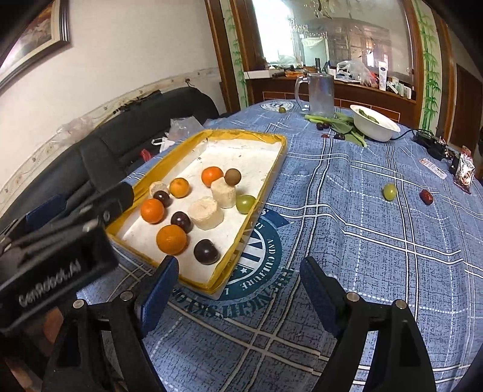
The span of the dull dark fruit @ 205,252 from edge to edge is 23mm.
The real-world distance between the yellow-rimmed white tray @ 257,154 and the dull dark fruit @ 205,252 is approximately 230mm.
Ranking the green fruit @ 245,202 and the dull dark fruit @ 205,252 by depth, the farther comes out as the green fruit.
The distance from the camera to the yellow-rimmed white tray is 343mm.
